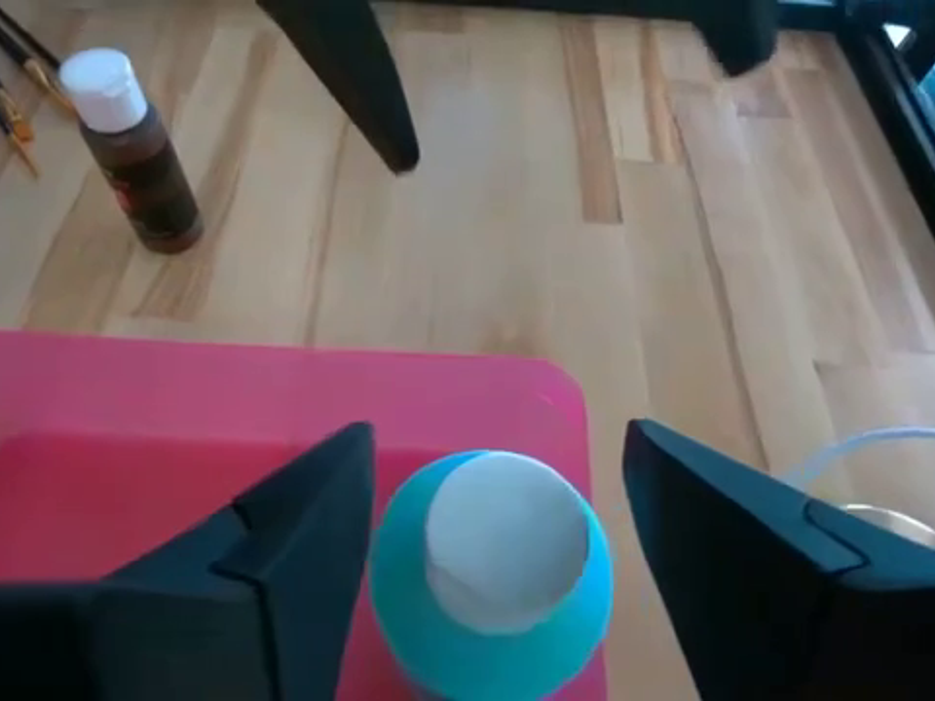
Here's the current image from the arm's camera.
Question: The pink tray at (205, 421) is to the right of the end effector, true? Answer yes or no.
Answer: no

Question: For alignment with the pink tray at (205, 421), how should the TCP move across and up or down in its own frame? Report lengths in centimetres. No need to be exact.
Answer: It's 12 centimetres to the left and 7 centimetres down.

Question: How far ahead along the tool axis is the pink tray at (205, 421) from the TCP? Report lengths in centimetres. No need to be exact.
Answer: It's 14 centimetres.

